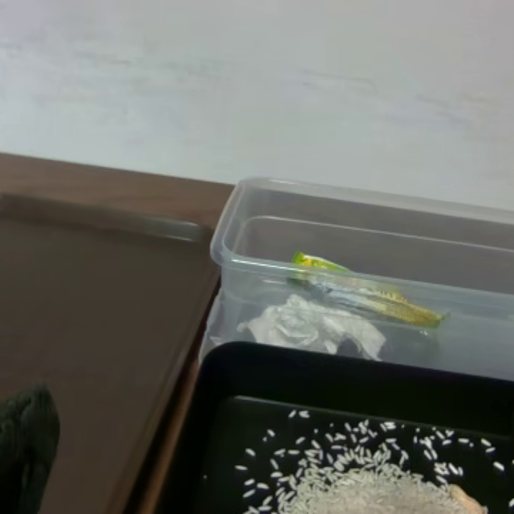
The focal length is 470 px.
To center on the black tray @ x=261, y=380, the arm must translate left.
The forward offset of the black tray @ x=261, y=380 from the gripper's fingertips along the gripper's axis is 17.1 cm.
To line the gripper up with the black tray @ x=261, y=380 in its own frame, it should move 1.0 cm to the left and 13.0 cm down.
